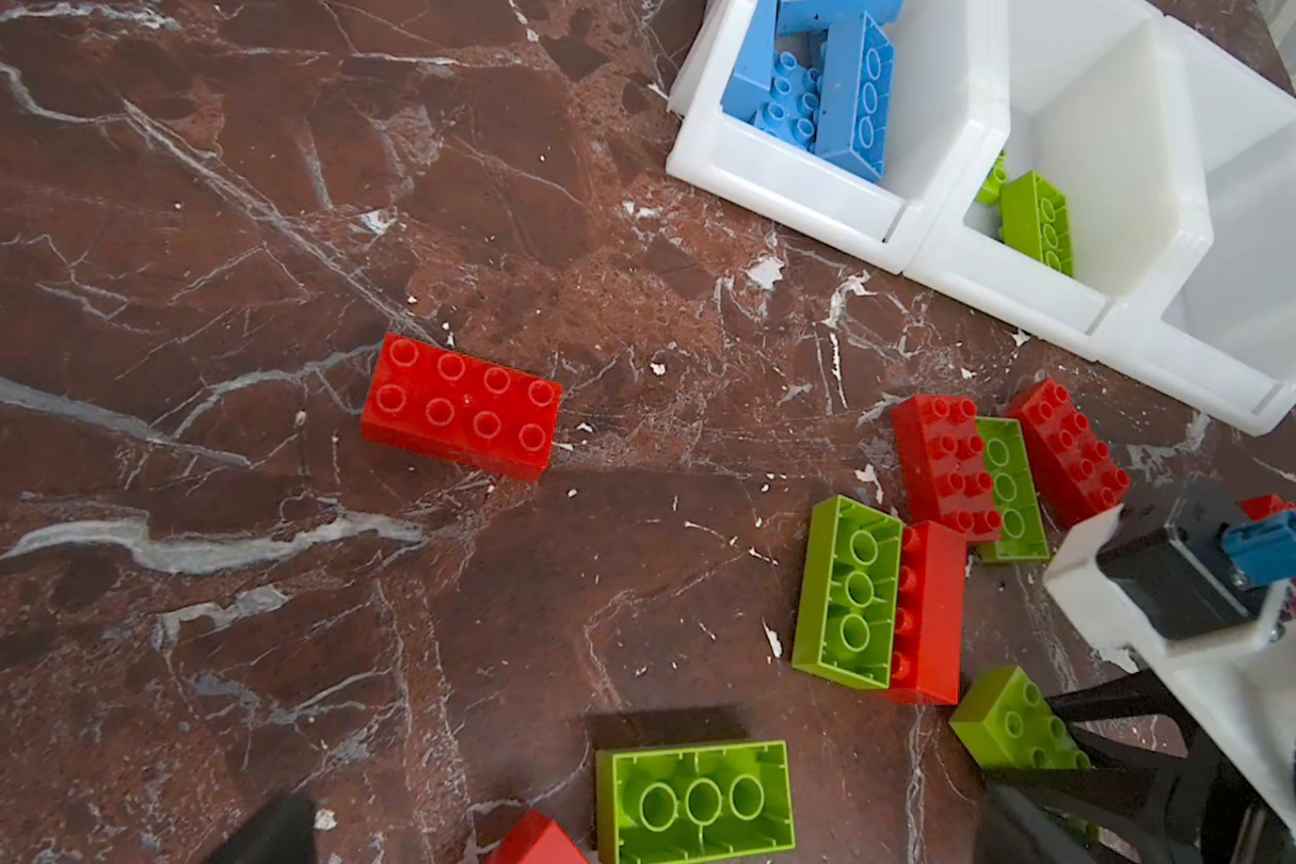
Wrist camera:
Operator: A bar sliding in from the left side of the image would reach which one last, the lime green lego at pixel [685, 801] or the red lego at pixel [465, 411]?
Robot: The lime green lego
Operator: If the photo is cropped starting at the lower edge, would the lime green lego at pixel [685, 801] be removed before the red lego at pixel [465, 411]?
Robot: Yes
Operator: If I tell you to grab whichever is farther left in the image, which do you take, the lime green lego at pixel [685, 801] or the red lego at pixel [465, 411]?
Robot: The red lego
